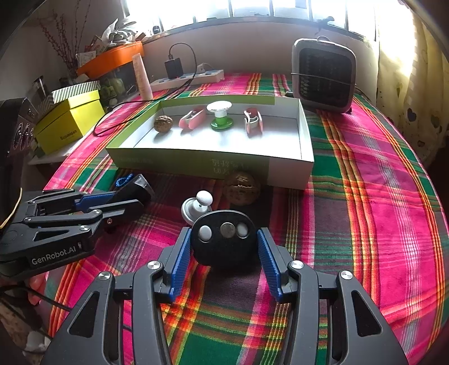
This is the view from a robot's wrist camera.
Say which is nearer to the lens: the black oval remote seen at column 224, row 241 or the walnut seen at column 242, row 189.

The black oval remote

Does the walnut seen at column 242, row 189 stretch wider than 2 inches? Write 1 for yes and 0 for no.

0

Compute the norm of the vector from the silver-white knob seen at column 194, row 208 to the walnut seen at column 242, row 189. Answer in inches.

Roughly 1.6 inches

